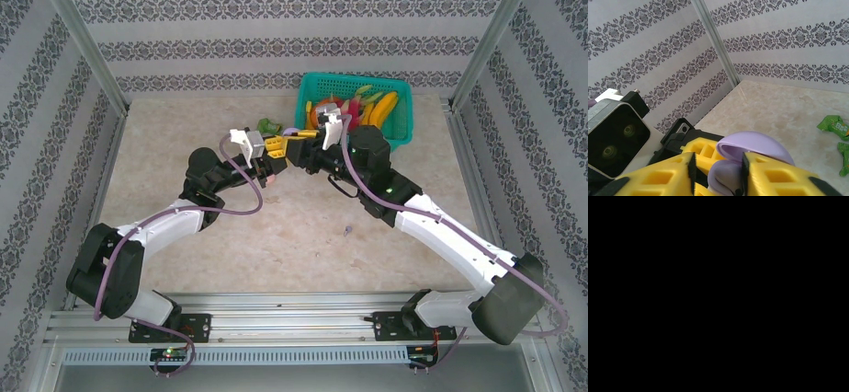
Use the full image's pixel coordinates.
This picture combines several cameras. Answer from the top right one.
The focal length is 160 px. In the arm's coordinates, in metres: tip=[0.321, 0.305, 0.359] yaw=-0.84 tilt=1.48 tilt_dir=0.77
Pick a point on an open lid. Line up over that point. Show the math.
Open lid: pixel (759, 143)
Where the gripper would land: (726, 169)
Gap right in the picture ≈ 0.025 m
Gap up in the picture ≈ 0.003 m
Picture right, in the arm's axes = (cos(yaw), sin(yaw)) = (cos(-0.84), sin(-0.84)) = (0.667, -0.745)
Picture up, in the arm's axes = (-sin(yaw), cos(yaw)) = (0.745, 0.667)
Move = gap right * picture right + gap up * picture up = 0.025 * (0.667, -0.745) + 0.003 * (0.745, 0.667) = (0.019, -0.017) m
Goal = tip + move = (0.321, 0.305) + (0.019, -0.017) = (0.340, 0.288) m
Length of the move = sqrt(0.019^2 + (-0.017)^2) = 0.025 m
Already lined up (within 0.02 m)? 0.025 >= 0.02, so no
